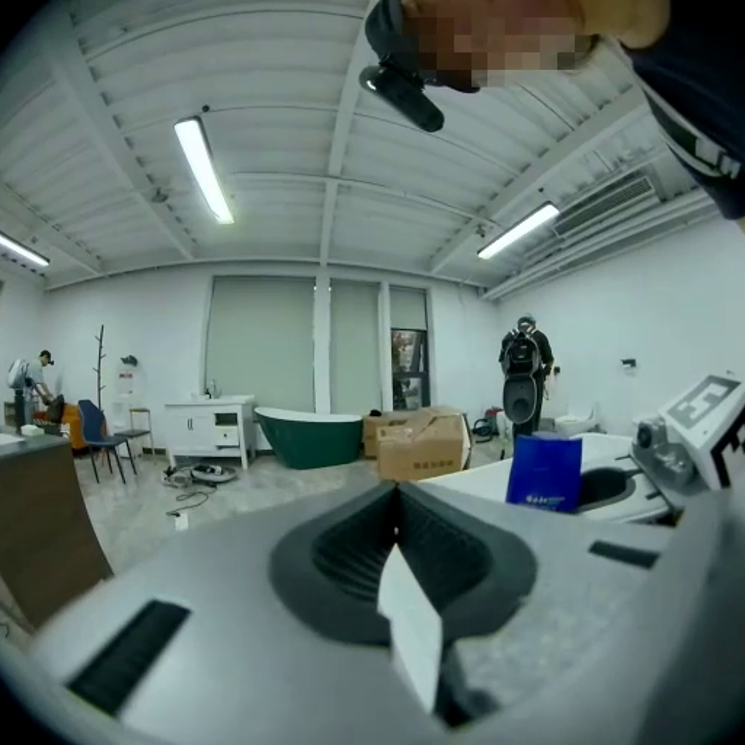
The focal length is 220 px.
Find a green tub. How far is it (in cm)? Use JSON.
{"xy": [304, 441], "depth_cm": 220.9}
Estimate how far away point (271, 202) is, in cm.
183.3
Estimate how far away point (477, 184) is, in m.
1.762
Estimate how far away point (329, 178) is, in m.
1.449
